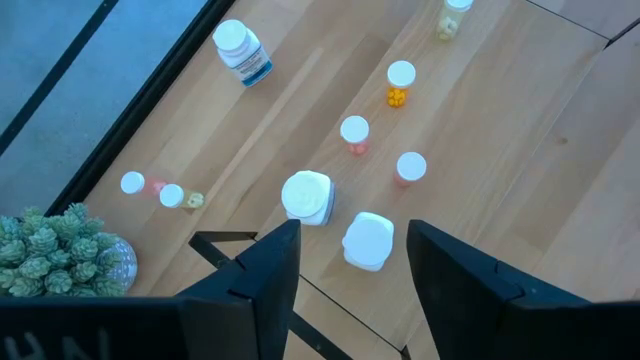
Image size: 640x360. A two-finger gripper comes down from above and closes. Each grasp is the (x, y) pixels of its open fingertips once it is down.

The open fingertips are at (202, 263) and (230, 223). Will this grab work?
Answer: Yes

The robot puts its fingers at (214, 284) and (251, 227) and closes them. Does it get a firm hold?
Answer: Yes

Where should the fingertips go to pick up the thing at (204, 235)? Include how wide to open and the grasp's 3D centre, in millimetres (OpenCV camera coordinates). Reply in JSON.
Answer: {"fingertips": [[207, 272], [235, 222]], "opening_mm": 45, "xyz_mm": [-82, 52, 262]}

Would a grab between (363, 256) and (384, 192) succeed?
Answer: No

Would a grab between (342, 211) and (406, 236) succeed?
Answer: Yes

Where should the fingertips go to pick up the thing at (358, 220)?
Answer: [[332, 245], [405, 236]]

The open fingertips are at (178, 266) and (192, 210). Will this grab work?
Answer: No

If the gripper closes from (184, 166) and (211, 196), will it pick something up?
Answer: No

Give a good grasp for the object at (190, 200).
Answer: [[179, 217], [189, 179]]

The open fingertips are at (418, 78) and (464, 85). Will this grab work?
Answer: No

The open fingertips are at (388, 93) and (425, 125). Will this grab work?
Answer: No

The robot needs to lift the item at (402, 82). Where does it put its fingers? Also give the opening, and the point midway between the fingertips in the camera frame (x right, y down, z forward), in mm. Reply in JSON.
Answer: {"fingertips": [[376, 83], [421, 91]], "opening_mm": 47, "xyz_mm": [80, -101, 341]}

